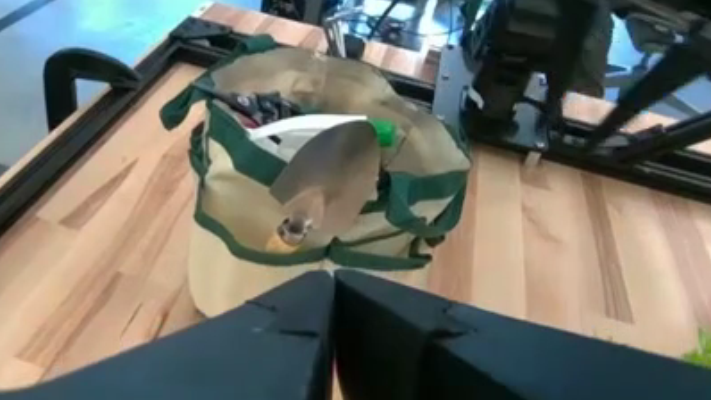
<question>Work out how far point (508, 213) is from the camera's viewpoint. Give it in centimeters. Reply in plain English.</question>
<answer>Along the camera's viewing axis, point (508, 213) is 57.2cm out.</answer>
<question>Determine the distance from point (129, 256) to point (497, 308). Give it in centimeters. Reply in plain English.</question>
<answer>The estimated distance from point (497, 308) to point (129, 256) is 28.9cm.</answer>
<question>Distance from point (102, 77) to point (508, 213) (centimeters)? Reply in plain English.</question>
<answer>Point (508, 213) and point (102, 77) are 42.2cm apart.</answer>
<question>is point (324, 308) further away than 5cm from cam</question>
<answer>Yes.</answer>
